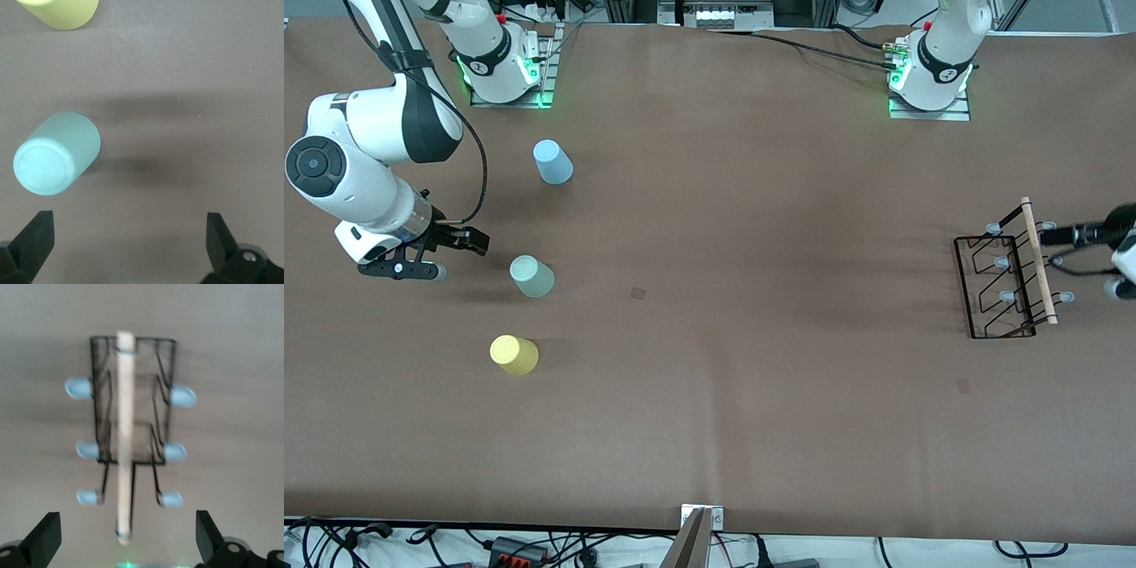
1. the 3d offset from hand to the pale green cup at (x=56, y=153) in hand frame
It's 2.8 in to the left, 1.0 in up and 2.7 in forward.
